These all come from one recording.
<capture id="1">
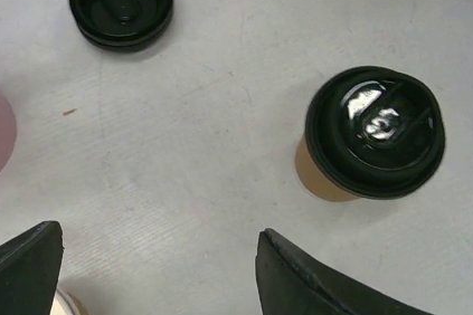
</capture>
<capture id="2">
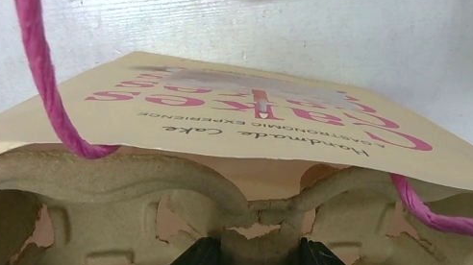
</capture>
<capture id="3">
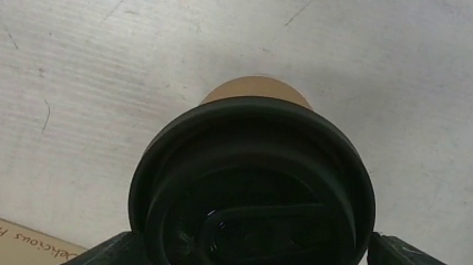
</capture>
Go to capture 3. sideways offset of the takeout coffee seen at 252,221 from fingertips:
Right: 0.1 centimeters
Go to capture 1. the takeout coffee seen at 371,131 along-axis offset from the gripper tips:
11.6 centimeters
